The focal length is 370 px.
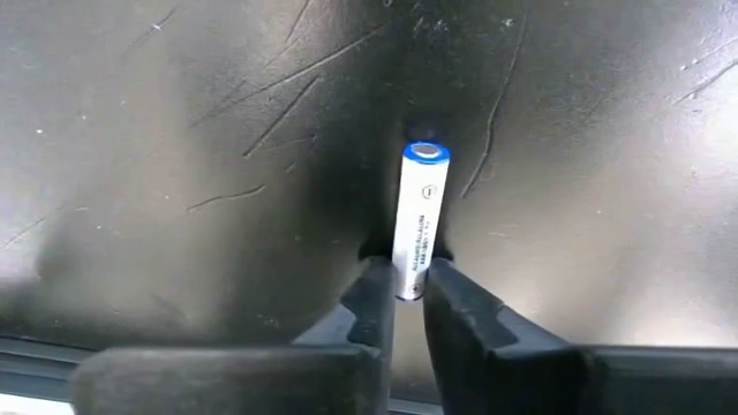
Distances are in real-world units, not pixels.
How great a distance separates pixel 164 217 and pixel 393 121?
0.066 meters

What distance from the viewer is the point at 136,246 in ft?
0.343

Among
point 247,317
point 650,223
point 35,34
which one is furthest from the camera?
point 247,317

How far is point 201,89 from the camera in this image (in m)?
0.077

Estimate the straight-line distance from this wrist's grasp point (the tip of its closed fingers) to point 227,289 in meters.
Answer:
0.055

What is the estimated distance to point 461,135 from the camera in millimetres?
83

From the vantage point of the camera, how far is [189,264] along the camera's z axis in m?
0.108

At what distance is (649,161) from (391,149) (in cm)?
5.9

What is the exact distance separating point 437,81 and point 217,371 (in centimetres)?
6.4

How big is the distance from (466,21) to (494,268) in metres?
0.066

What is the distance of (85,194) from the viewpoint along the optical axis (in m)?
0.094

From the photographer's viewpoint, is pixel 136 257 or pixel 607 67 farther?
pixel 136 257

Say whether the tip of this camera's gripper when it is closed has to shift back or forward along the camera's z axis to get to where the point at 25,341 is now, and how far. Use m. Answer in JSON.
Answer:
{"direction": "forward", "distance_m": 0.027}

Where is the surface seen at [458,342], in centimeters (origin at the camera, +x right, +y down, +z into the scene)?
(1.6, 2.5, 7.0)

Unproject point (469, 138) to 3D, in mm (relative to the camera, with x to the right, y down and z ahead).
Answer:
(22, -16, 83)

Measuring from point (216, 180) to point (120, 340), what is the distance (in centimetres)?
8.7

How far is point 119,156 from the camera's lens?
0.286 feet

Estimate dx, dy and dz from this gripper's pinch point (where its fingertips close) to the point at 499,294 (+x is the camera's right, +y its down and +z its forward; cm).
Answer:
(2.9, 0.7, 0.4)

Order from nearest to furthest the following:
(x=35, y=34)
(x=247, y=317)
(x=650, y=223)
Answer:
1. (x=35, y=34)
2. (x=650, y=223)
3. (x=247, y=317)

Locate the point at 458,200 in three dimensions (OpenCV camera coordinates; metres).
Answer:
(0.021, -0.003, 0.093)

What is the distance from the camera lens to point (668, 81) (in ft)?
0.241

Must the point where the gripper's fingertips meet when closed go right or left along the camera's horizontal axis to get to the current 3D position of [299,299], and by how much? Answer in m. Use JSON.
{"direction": "left", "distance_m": 0.033}

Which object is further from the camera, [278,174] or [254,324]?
[254,324]

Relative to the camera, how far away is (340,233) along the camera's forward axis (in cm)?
10.1

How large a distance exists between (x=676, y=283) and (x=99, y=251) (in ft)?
0.552

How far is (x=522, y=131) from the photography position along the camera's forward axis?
3.19 inches
